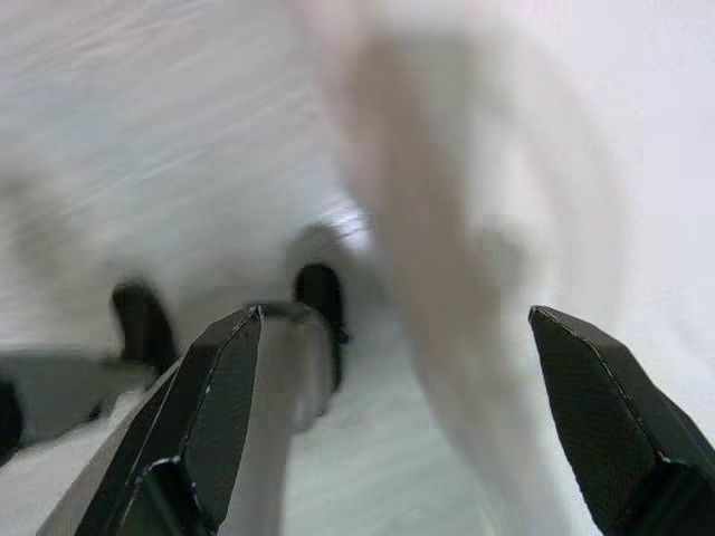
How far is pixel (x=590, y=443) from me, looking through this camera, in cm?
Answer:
Around 8.5 cm.
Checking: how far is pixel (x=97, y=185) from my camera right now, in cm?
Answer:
I'd estimate 60.9 cm.
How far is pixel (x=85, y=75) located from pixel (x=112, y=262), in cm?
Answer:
Roughly 24.8 cm in a straight line.
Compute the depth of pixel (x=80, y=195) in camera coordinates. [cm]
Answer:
61.2 cm or so.
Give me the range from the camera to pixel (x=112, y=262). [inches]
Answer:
Looks like 24.4 in.
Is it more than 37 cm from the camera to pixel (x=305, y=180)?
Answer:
Yes.
